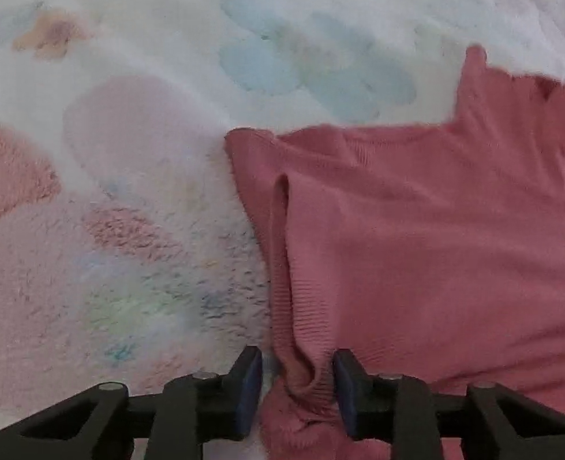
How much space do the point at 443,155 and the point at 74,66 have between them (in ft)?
0.770

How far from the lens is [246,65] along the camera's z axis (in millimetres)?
270

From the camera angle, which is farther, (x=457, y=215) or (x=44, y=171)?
(x=457, y=215)

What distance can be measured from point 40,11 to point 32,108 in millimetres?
124

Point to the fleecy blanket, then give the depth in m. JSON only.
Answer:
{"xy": [92, 103], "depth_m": 0.213}

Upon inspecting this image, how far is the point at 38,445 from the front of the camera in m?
0.062

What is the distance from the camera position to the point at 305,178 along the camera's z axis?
0.204 metres

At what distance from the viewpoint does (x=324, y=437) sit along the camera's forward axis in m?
0.140

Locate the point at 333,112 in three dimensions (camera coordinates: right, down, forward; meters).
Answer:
(0.032, -0.075, 0.266)

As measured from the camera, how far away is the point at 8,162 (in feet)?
0.592

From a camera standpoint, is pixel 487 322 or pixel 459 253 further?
pixel 459 253

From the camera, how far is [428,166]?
243mm

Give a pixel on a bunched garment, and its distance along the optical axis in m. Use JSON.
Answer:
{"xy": [467, 247], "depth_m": 0.204}

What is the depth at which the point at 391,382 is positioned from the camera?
0.331ft

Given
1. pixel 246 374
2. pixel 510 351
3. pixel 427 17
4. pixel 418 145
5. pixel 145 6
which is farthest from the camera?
pixel 427 17

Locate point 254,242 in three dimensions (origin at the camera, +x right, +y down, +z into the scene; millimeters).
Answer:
(-12, 5, 184)

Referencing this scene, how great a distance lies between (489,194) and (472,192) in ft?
0.044

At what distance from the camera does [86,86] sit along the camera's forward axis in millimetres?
220

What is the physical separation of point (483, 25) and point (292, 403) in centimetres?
46.5
